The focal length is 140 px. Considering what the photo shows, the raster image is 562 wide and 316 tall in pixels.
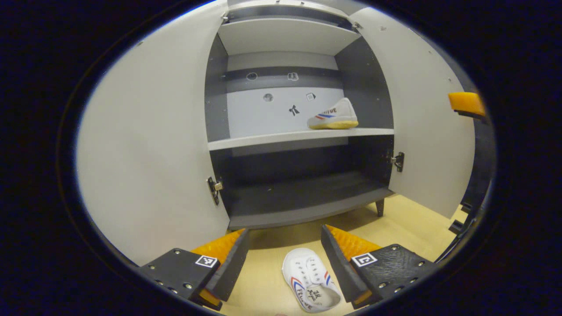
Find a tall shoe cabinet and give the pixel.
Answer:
(298,193)

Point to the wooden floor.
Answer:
[408,224]

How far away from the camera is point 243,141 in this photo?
0.810ft

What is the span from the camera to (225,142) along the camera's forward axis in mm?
247
